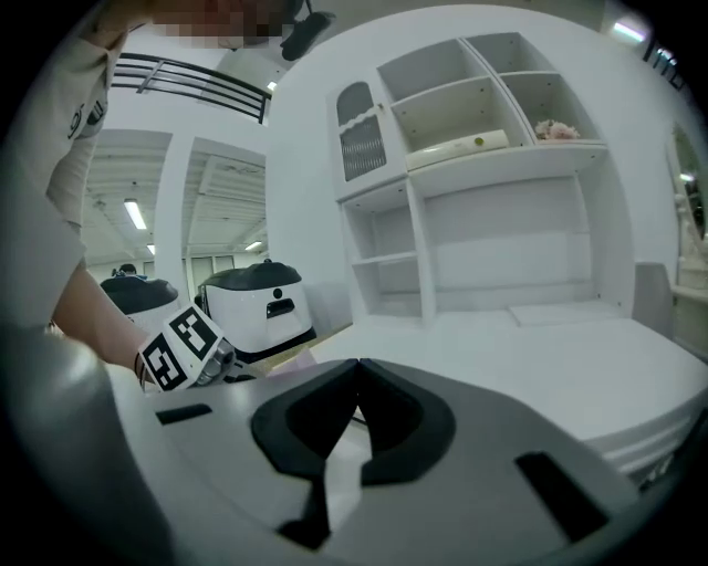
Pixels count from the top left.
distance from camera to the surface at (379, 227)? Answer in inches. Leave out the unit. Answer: 31.6
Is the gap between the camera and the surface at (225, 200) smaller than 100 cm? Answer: No
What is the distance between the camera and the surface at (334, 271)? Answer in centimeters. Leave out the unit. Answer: 102.4
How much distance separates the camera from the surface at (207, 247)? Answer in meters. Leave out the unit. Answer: 3.627
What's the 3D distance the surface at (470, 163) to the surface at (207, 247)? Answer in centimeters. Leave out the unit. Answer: 547.5
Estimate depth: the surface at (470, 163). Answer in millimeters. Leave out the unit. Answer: 379
